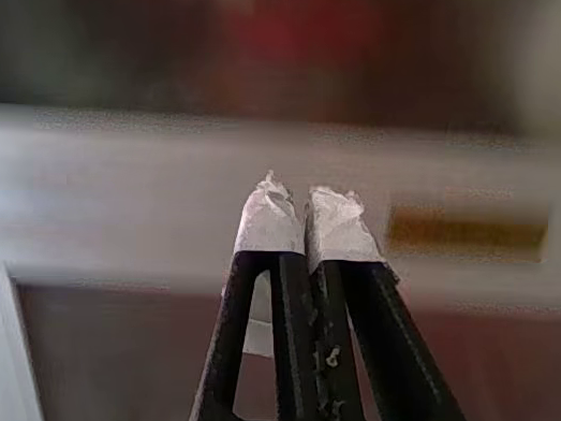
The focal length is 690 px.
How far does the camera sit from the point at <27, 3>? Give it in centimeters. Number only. 33.1
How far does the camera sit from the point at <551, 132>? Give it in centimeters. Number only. 36.8
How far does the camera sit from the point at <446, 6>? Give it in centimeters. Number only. 33.4
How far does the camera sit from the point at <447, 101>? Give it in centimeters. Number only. 35.9
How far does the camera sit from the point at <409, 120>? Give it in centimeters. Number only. 36.5
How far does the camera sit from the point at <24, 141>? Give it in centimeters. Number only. 37.2
